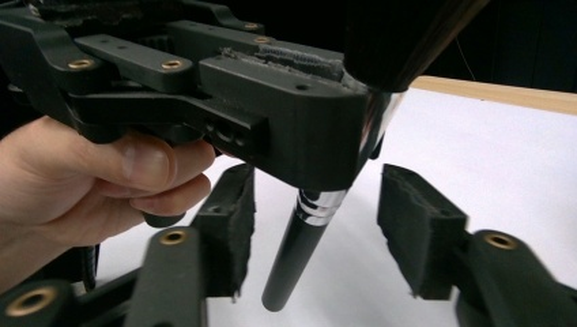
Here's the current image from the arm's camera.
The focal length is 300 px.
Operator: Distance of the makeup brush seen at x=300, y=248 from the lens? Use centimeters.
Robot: 8.1 centimeters
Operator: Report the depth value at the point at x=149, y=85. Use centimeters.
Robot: 6.2 centimeters
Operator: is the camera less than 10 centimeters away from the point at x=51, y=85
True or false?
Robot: true
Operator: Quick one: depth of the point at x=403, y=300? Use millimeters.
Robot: 194 millimeters
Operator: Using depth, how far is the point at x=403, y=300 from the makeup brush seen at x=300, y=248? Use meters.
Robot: 0.150 meters
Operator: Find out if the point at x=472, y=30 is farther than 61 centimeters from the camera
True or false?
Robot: true
